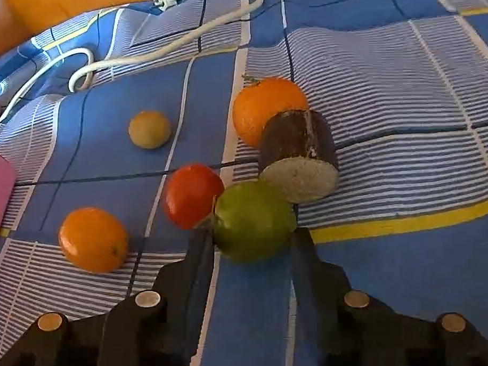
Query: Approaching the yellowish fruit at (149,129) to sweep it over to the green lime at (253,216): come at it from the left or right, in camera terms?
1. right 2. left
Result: 2.
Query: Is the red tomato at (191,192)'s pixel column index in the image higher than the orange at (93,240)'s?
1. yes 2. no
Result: 1.
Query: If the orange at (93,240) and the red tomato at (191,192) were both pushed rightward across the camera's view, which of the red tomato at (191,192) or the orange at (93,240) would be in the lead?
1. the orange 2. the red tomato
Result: 2.
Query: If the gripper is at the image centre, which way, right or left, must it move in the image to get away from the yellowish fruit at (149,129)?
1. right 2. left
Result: 1.
